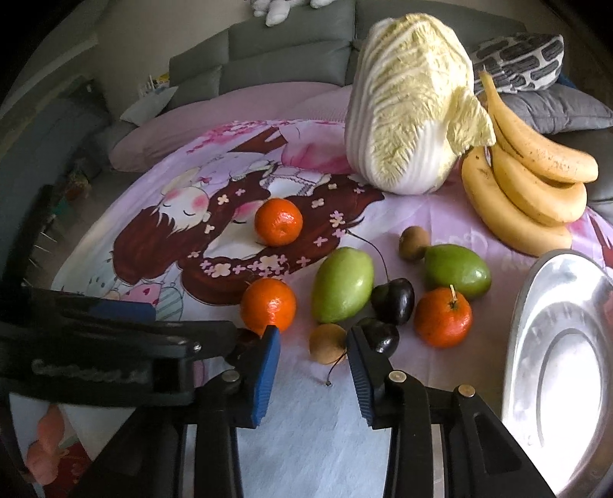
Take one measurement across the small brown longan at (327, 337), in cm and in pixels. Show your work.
True span ≈ 2.4 cm
Edges: (327, 323), (327, 364)
Apparent span = 364 - 323 = 41 px
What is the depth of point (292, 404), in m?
0.123
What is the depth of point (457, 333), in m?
0.113
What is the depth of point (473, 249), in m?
0.165
